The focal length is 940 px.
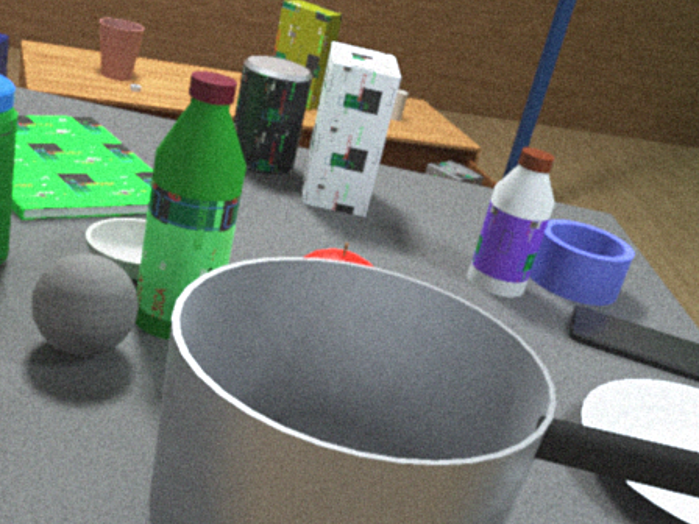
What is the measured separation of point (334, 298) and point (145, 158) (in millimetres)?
476

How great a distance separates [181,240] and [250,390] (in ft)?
0.390

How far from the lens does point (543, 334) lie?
0.820 metres

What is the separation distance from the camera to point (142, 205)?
2.803ft

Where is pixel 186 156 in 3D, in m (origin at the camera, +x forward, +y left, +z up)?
(0.618, 0.106, 0.068)

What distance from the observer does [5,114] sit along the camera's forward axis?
657 millimetres

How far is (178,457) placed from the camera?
0.446 m

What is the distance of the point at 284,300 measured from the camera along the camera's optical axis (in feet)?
1.863

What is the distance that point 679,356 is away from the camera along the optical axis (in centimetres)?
82.3

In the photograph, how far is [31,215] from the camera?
0.795 metres

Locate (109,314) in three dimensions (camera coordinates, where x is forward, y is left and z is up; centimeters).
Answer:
(59.4, 15.1, -3.3)

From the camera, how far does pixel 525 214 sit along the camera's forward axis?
33.18 inches

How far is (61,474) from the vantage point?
1.678ft

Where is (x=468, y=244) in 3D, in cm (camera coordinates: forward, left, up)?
(97.9, -12.4, 1.8)

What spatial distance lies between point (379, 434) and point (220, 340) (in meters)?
0.131
